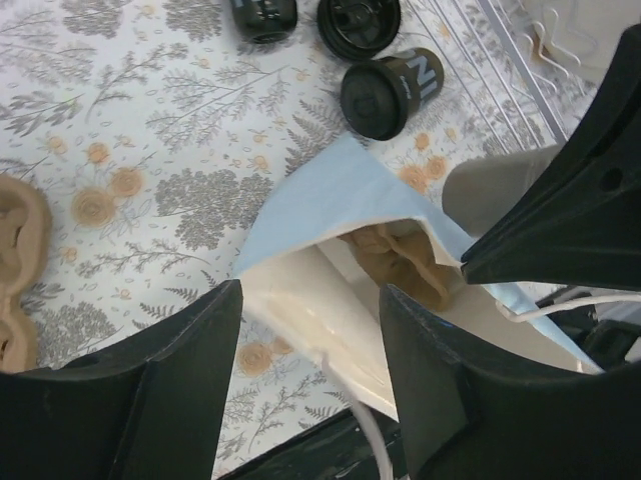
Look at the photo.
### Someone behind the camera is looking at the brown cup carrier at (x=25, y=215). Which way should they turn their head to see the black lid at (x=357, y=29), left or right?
Right.

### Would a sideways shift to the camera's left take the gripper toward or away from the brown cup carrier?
Toward.

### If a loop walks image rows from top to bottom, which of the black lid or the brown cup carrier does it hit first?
The black lid.

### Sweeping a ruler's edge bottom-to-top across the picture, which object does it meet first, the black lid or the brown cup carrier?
The brown cup carrier.

